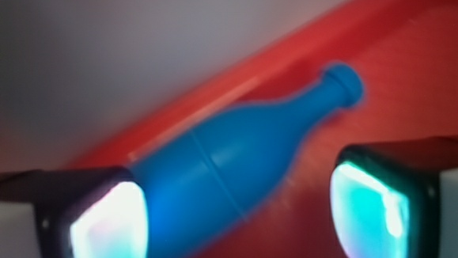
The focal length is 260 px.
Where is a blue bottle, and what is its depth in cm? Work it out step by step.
Pixel: (236, 160)
Edge pixels: (149, 218), (362, 83)
Size in the image = √((362 − 149)² + (218 − 83)²) = 252 px
Actual size ≈ 7.7 cm
Distance from the camera = focal length × actual size / size in the image = 260 × 7.7 / 252 = 7.9 cm
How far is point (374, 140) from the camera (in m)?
0.099
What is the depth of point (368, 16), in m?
0.110
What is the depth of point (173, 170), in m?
0.073
